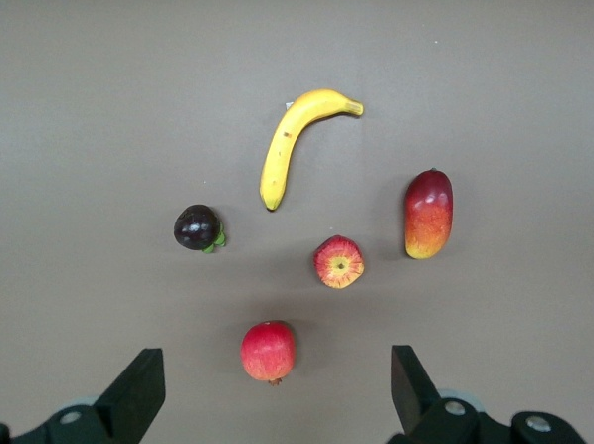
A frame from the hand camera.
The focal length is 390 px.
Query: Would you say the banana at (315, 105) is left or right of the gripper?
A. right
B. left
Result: A. right
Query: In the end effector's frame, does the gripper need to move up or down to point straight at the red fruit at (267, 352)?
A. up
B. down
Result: B. down
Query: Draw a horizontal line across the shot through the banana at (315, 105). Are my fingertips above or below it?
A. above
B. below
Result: B. below
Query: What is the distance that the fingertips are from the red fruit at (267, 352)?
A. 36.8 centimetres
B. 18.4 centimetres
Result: A. 36.8 centimetres
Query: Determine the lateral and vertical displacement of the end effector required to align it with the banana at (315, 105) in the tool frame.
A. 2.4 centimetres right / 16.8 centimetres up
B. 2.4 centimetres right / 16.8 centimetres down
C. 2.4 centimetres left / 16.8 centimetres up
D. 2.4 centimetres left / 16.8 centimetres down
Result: A. 2.4 centimetres right / 16.8 centimetres up
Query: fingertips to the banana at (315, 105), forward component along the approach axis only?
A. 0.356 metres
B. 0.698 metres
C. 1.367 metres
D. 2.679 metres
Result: A. 0.356 metres
